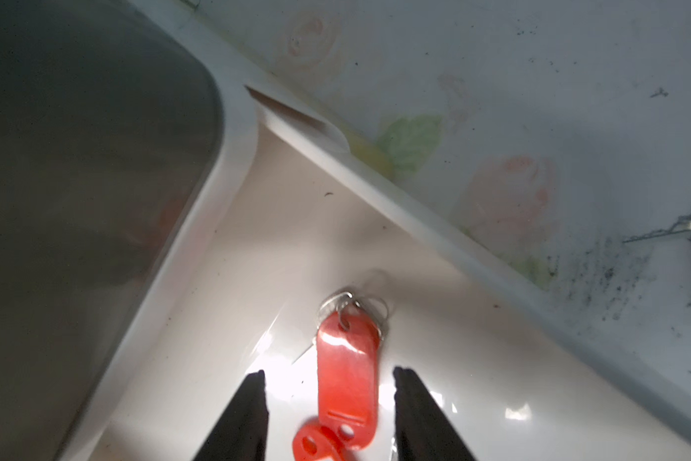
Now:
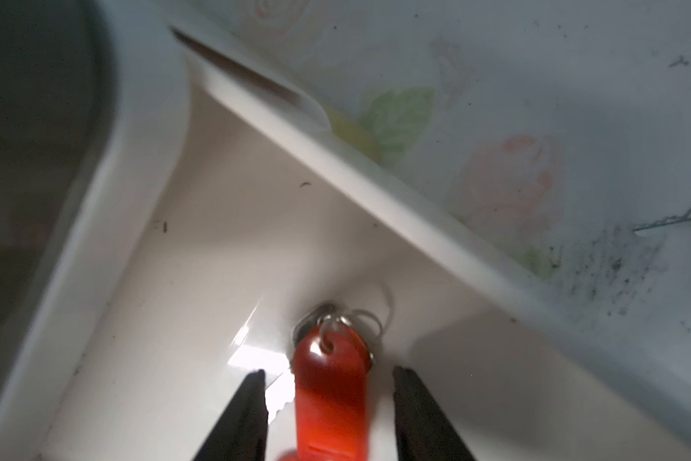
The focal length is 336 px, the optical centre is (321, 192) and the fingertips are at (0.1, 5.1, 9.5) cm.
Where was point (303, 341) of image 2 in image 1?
[324, 321]
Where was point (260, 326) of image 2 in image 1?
[289, 309]
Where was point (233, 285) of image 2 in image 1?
[268, 274]
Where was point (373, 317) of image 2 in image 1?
[382, 301]
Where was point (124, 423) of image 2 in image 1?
[174, 393]
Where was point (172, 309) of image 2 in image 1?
[218, 294]
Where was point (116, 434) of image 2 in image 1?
[167, 402]
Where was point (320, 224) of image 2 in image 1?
[339, 227]
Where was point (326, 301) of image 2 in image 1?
[343, 288]
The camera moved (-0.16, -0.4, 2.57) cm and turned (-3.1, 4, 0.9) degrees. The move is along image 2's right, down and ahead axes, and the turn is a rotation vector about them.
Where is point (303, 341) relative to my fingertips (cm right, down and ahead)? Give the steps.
Match in image 1: (324, 321)
Lens distortion: small
Corrected for the turn = (324, 321) rotated by (3.1, -4, -0.9) degrees = (303, 301)
Disparity in y = 301 − 341 = -40 px
Pixels from centre = 301 − 192 = 109 px
Depth = (focal length × move down − pixels from centre × move ahead) / disparity = (336 × (-0.4) − 109 × 2.57) / (-40) = (-134.4 − 280.13) / (-40) = -414.53 / (-40) = 10.4 cm
Right of the camera ≈ -0.6 cm
Down from the camera ≈ 4.2 cm
Offset = (right, down, depth) − fingertips = (-0.6, 4.2, 10.4) − (0.1, 5.1, 9.5) = (-0.7, -0.9, 0.9) cm
Is that point where the fingertips would close? maybe
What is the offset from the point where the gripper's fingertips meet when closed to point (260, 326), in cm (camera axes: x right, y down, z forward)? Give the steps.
Match in image 1: (289, 309)
Lens distortion: small
Corrected for the turn = (289, 309) rotated by (3.1, -4, -0.9) degrees = (268, 291)
Disparity in y = 291 − 326 = -35 px
Pixels from centre = 291 − 192 = 99 px
Depth = (focal length × move down − pixels from centre × move ahead) / disparity = (336 × (-0.4) − 99 × 2.57) / (-35) = (-134.4 − 254.43) / (-35) = -388.83 / (-35) = 11.1 cm
Right of the camera ≈ -2.0 cm
Down from the camera ≈ 4.1 cm
Offset = (right, down, depth) − fingertips = (-2.0, 4.1, 11.1) − (0.1, 5.1, 9.5) = (-2.1, -1.0, 1.6) cm
Is that point where the fingertips would close? no
